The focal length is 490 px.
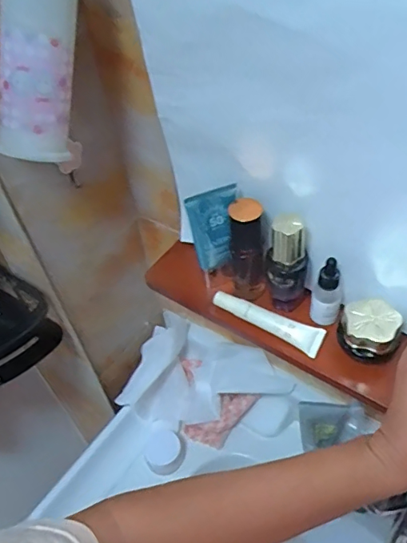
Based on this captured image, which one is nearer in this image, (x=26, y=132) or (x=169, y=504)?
(x=169, y=504)

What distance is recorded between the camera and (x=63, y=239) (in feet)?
1.890

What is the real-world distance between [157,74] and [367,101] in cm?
17.8

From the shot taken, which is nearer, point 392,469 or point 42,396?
point 392,469

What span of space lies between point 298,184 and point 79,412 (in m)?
0.649

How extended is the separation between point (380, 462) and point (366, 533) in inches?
18.08

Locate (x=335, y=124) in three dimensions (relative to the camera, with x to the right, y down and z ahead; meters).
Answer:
(0.100, -0.111, 0.366)

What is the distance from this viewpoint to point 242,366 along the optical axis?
2.253ft

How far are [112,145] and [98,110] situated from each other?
0.042 metres

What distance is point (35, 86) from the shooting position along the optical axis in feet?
1.279

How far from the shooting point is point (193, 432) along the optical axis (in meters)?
0.717

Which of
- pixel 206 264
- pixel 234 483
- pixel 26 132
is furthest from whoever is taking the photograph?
pixel 206 264

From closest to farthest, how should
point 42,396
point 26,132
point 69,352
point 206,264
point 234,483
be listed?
1. point 234,483
2. point 26,132
3. point 206,264
4. point 69,352
5. point 42,396

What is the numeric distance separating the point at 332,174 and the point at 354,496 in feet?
0.816

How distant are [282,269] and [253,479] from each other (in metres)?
0.195

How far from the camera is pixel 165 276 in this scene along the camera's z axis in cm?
55.6

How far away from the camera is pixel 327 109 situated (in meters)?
0.359

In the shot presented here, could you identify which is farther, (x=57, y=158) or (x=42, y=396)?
(x=42, y=396)

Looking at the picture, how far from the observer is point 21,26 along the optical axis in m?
0.370

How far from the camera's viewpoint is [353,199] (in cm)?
40.8

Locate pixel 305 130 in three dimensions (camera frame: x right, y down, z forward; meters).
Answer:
(0.081, -0.112, 0.384)

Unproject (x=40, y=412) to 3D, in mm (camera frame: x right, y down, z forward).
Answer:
(-273, 237, 821)

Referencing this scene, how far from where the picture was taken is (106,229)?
0.621 m
